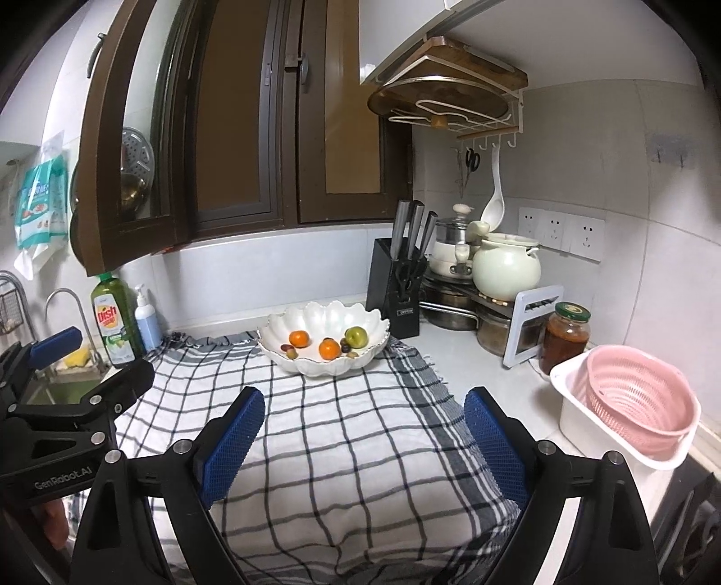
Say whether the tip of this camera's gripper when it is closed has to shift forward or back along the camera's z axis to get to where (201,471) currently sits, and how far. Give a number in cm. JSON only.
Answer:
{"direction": "back", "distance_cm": 6.6}

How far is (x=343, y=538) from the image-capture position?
0.23 meters

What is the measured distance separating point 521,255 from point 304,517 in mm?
562

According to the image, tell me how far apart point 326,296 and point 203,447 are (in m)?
0.71

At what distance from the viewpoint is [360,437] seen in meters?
0.38

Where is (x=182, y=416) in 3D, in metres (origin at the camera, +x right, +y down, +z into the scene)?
(-0.325, 0.191, 0.392)

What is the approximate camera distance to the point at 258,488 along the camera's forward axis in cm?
28.5

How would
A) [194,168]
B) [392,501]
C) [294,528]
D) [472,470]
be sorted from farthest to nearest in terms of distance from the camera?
[194,168] → [472,470] → [392,501] → [294,528]

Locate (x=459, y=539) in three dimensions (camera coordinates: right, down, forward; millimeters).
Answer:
(105, 253, 215)

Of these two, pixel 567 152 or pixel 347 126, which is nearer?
pixel 567 152

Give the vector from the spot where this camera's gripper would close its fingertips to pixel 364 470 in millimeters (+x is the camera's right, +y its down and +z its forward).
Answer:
(-2, 175, 195)

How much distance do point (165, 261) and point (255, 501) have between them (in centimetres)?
60.5

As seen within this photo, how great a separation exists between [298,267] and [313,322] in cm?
15.2

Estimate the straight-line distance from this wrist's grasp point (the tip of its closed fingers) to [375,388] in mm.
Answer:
380

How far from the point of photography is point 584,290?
0.48 m

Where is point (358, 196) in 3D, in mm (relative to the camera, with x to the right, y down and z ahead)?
(-18, -331, 766)

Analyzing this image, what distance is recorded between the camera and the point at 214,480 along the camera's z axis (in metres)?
0.07

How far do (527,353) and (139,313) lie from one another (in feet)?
3.02

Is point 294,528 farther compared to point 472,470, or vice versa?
point 472,470

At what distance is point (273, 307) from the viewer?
0.73m

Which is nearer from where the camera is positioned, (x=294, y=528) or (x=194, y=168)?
(x=294, y=528)

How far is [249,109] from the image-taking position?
625 millimetres

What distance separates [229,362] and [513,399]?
0.60 m

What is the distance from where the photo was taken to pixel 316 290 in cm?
75.4

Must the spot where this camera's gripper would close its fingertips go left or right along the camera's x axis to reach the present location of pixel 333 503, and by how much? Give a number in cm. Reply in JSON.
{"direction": "left", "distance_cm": 3.9}

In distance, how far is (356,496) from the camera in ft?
0.94

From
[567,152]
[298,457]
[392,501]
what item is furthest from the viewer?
[567,152]
